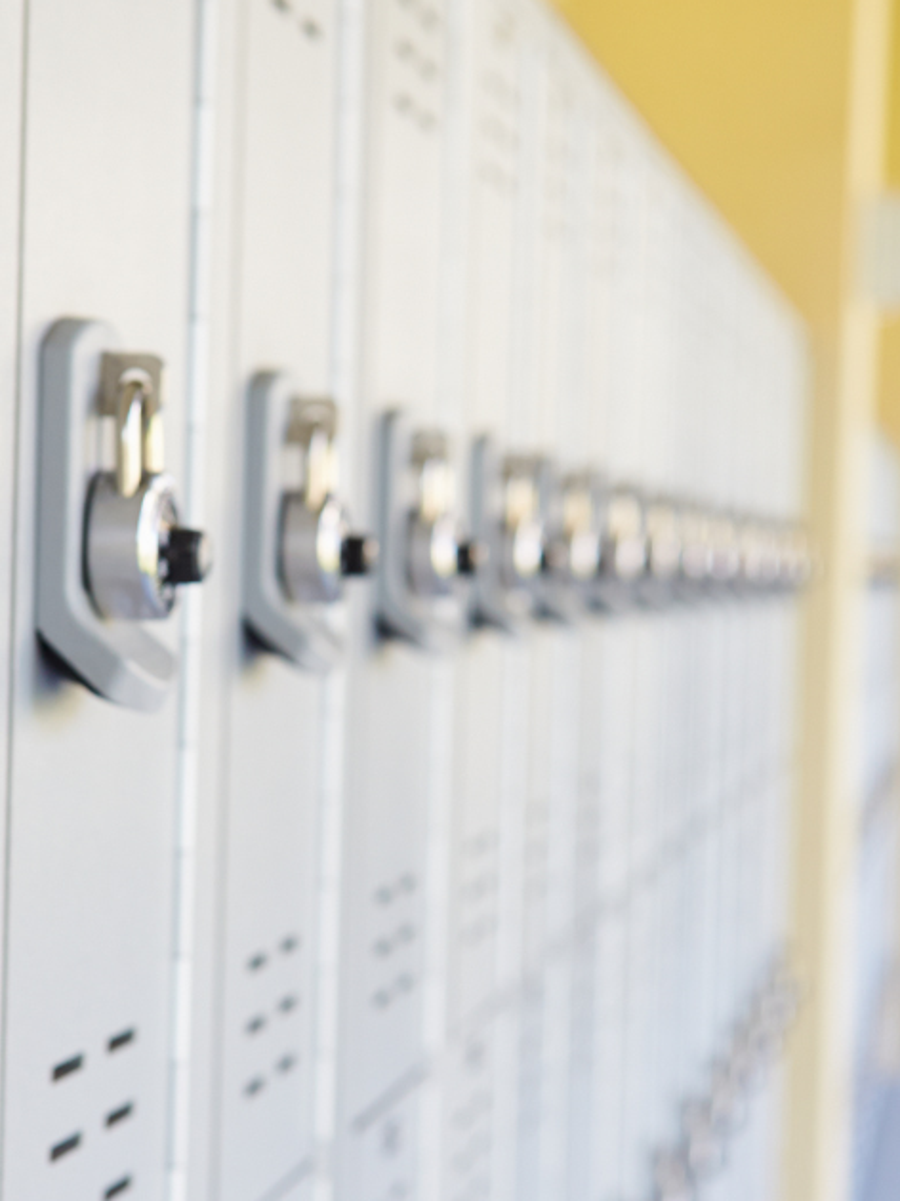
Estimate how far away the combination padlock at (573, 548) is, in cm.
175.4
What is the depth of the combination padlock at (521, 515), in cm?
155.1
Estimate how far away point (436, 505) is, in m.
1.27
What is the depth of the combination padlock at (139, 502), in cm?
76.7
